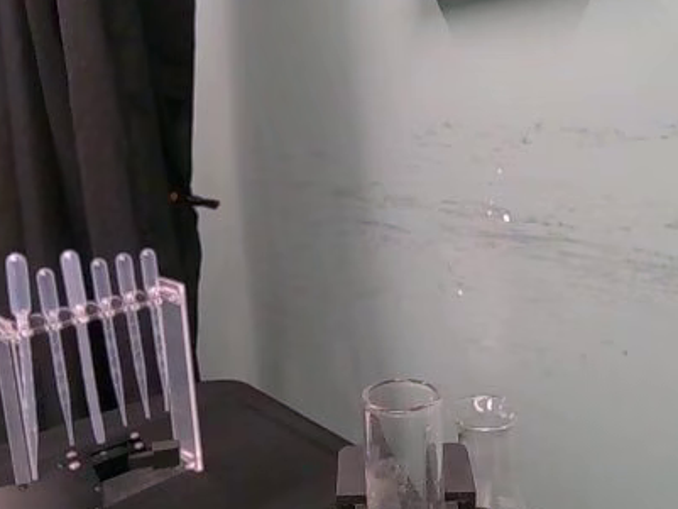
Input: Please report the distance between the lens and point (21,75). Report lengths in m.
Output: 0.962 m.
Input: Distance of point (509,100) from camera < 1.8 m?
Output: Yes.
Input: What distance is there between point (178,491) and point (21,75) in m?
Output: 0.657 m.
Input: What depth would a depth sensor at the camera report for point (178,491) in m?
Output: 0.642 m.
Input: How much distance separates the camera from point (599,166) in m?
Output: 0.706 m.
Input: Report the depth value at point (291,78). Report lengths in m.
Output: 1.141 m.
Input: What is the depth value of point (587,342) in m?
Output: 0.764 m.
